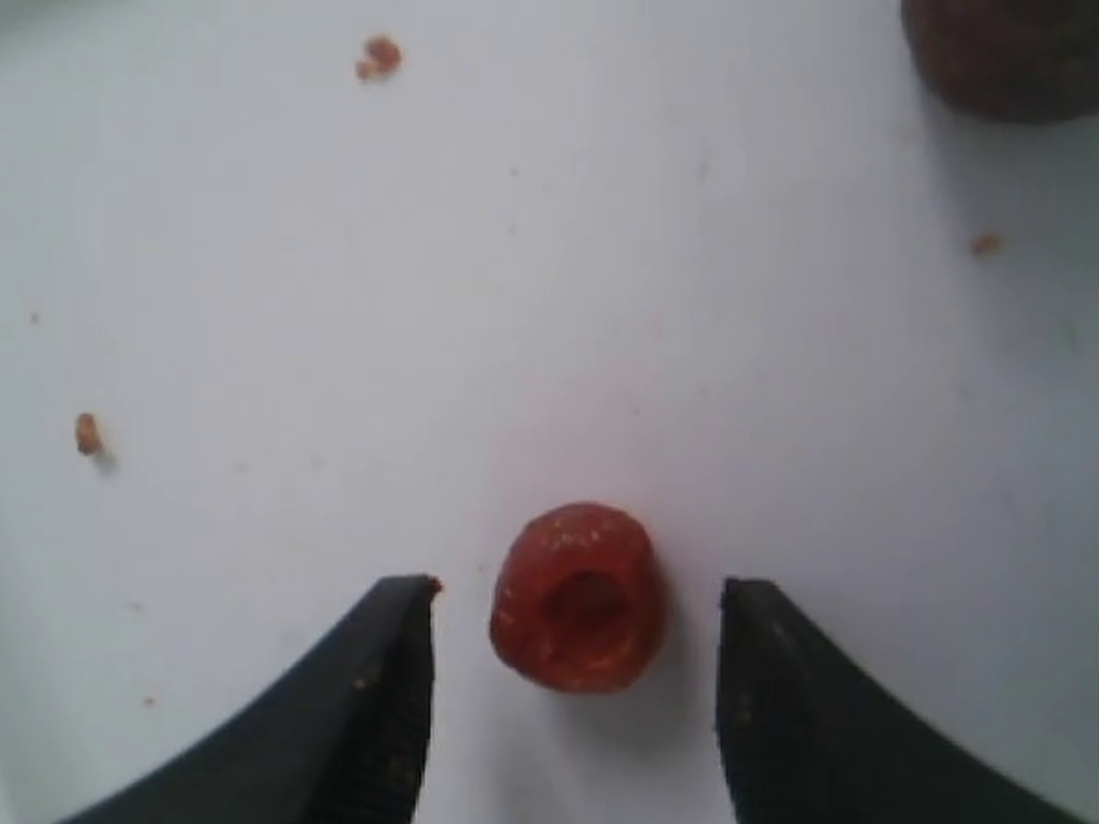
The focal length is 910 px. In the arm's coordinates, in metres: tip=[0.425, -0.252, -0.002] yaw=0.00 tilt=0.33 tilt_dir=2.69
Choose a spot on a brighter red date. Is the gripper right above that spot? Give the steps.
Brighter red date: at (579, 597)
Going straight down, the gripper lands at: (587, 642)
Offset right in the image ≈ -0.002 m
Offset up in the image ≈ 0.005 m
Image right, in the arm's axes = (cos(yaw), sin(yaw)) = (cos(0.00), sin(0.00)) = (1.000, 0.000)
Image up, in the arm's axes = (-sin(yaw), cos(yaw)) = (0.000, 1.000)
Move = offset right · image right + offset up · image up = -0.002 · (1.000, 0.000) + 0.005 · (0.000, 1.000) = (-0.002, 0.005) m
New position = tip + move = (0.425, -0.252) + (-0.002, 0.005) = (0.423, -0.247) m
Distance to move = √((-0.002)² + 0.005²) = 0.005 m
Lined up (within 0.02 m)? 0.005 < 0.02, so yes
